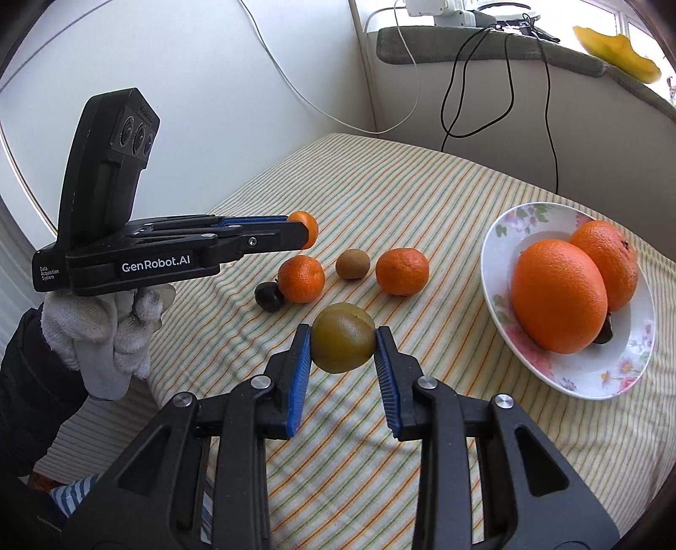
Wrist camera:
lens-to-surface at [464, 236] distance: 22 centimeters.
distance to the striped tablecloth at [423, 178] minus distance to the floral white plate at [499, 254]: 12 centimeters.
the kiwi at [353, 264] depth (from camera): 20 centimeters.
the tangerine at [301, 279] observed depth: 19 centimeters.
farther item, the greenish-brown fruit at [343, 336] vs the surface at [224, 156]: The surface at [224, 156].
farther target (the dark plum at [268, 296], the surface at [160, 111]): The surface at [160, 111].
